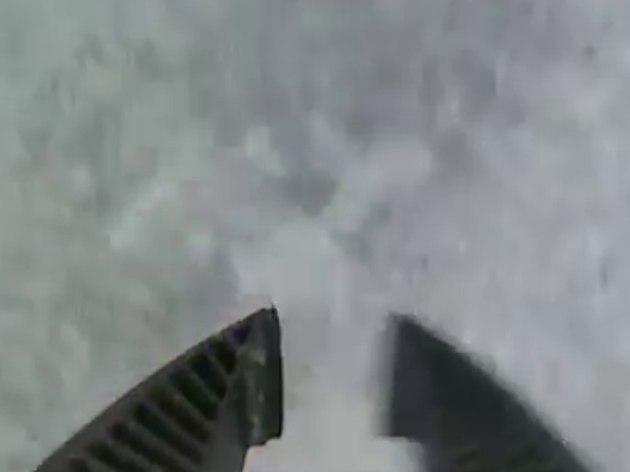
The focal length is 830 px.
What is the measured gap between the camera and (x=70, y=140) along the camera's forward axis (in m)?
0.196

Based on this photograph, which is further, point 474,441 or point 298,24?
point 298,24

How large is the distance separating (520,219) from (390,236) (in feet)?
0.127

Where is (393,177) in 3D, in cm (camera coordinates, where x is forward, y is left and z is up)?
(21.9, -2.1, 1.6)

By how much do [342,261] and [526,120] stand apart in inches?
2.53

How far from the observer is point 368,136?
0.707 ft

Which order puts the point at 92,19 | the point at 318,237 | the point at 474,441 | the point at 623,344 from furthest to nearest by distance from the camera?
the point at 623,344, the point at 318,237, the point at 92,19, the point at 474,441

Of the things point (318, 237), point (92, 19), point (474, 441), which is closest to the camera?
point (474, 441)

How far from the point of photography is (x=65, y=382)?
0.669 ft

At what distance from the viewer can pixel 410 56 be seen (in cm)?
21.6

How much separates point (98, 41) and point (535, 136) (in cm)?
11.8

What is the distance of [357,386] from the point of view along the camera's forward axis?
22.5 centimetres

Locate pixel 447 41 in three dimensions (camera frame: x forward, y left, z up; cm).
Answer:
(21.8, -3.5, 5.1)

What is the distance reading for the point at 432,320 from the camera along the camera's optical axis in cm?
22.8

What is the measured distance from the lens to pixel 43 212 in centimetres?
19.7

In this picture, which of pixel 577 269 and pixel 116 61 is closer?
pixel 116 61

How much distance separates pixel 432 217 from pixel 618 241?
5.9 cm

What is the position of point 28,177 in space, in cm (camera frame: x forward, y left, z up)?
(19.5, 6.7, 1.4)

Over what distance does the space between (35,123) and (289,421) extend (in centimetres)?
9.8

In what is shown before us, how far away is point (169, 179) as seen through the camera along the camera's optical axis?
20.3cm

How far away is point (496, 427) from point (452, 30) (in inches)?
5.44

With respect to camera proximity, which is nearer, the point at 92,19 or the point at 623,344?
the point at 92,19

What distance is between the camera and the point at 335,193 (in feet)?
0.707
